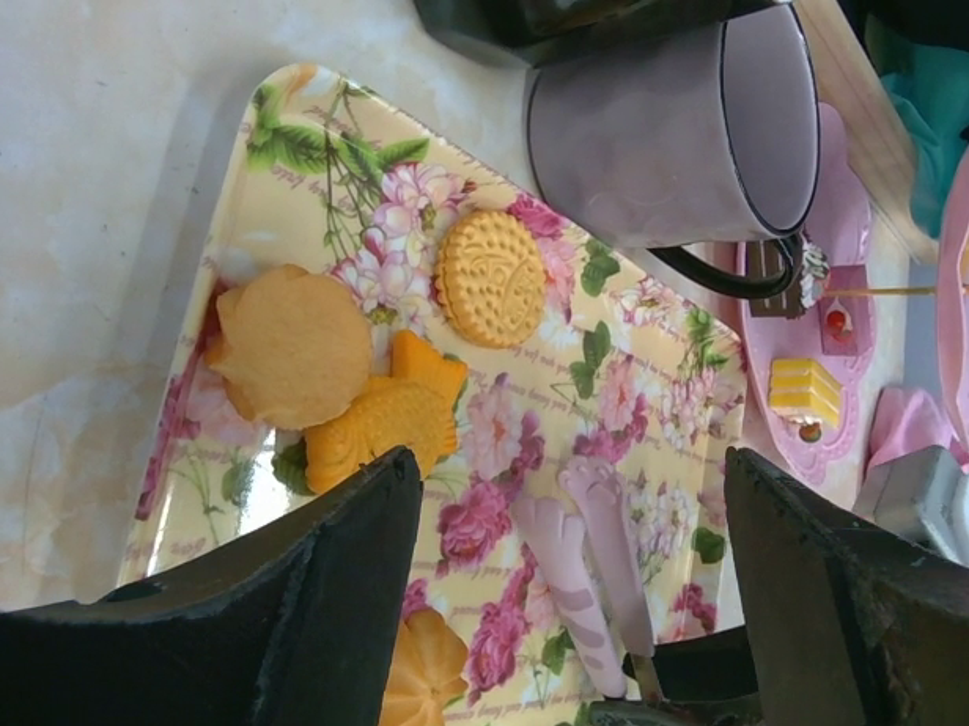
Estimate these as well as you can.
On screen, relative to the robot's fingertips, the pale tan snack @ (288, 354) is higher.
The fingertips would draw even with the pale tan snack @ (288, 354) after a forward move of 3.4cm.
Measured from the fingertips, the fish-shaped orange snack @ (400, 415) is 7.0cm away.
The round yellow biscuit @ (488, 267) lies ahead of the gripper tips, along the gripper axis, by 9.8cm.
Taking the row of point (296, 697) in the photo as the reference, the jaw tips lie above it.
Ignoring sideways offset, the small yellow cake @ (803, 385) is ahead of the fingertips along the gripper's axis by 18.8cm.
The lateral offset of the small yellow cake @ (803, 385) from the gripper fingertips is 14.4cm to the right.
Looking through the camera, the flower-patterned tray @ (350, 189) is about 20.4cm away.
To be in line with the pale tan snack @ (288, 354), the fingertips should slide 7.2cm to the left.
